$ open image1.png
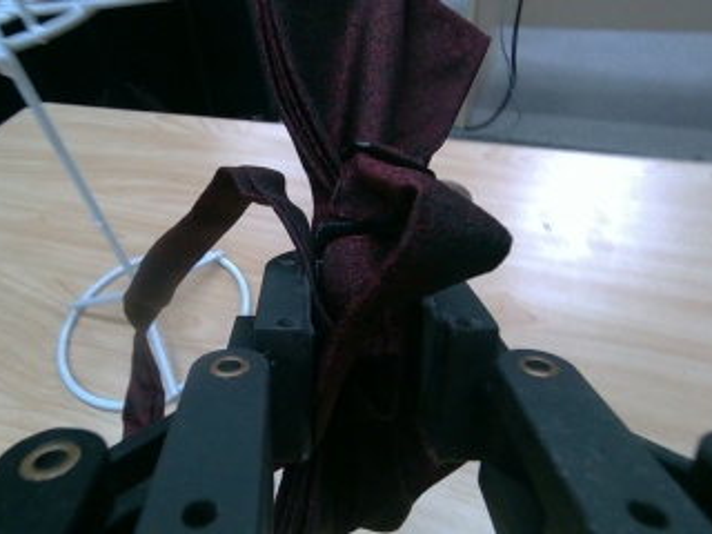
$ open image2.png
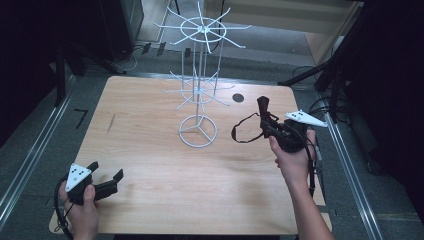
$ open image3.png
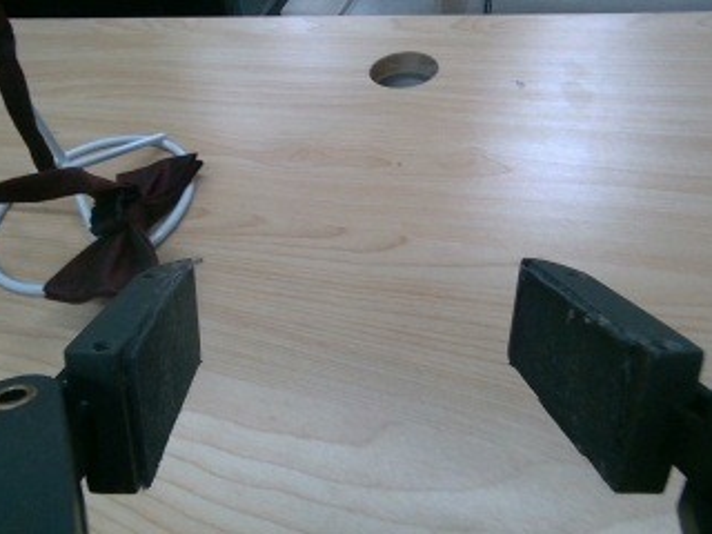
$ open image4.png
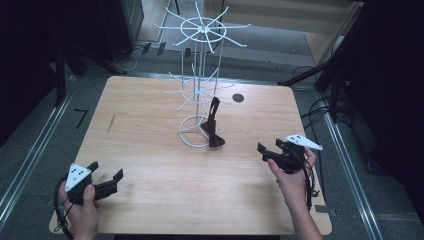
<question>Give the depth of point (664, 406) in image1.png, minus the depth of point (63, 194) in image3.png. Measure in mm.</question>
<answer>55 millimetres.</answer>
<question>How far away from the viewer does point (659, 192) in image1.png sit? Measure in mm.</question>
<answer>Approximately 372 millimetres.</answer>
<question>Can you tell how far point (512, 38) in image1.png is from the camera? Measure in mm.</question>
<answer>Approximately 1395 millimetres.</answer>
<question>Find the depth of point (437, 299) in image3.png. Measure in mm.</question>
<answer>Approximately 225 millimetres.</answer>
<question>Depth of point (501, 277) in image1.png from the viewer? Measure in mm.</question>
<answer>Approximately 329 millimetres.</answer>
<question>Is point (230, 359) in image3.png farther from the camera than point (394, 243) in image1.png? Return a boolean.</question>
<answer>True</answer>
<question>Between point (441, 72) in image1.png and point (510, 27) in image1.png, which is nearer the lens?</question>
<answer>Point (441, 72) in image1.png.</answer>
